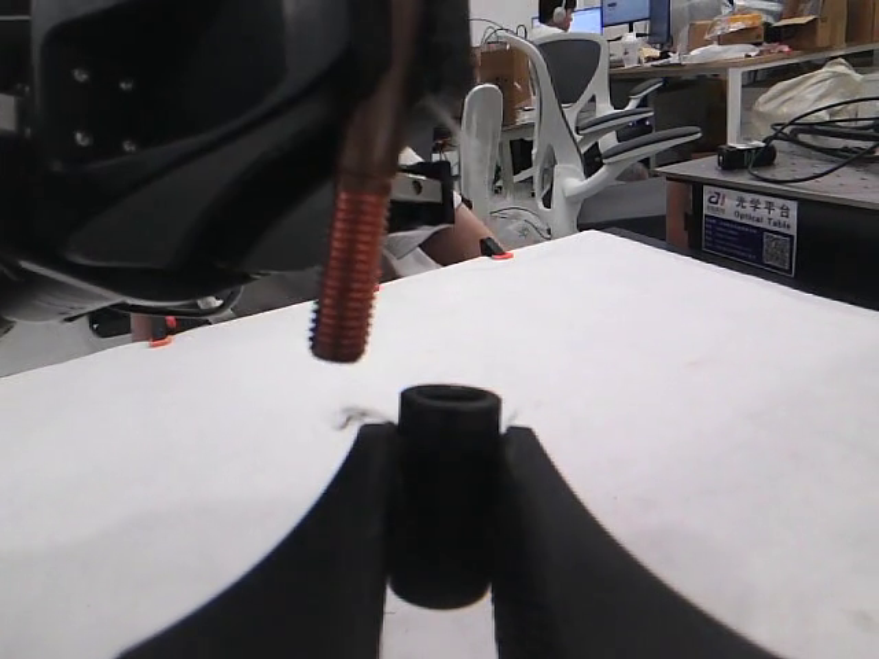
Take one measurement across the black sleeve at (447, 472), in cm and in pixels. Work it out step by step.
Actual size ≈ 3.4 cm
Opposite edges: (433, 609), (457, 386)
Size in pixels = √((457 - 433)² + (609 - 386)²) = 224 px
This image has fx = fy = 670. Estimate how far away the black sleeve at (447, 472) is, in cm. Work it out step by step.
Depth = focal length × actual size / size in pixels = 670 × 3.4 / 224 = 10.2 cm
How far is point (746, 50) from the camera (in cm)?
278.8
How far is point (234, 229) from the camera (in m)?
0.136
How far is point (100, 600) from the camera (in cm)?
29.0
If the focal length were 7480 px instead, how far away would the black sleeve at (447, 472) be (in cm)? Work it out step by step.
Depth = focal length × actual size / size in pixels = 7480 × 3.4 / 224 = 113.5 cm
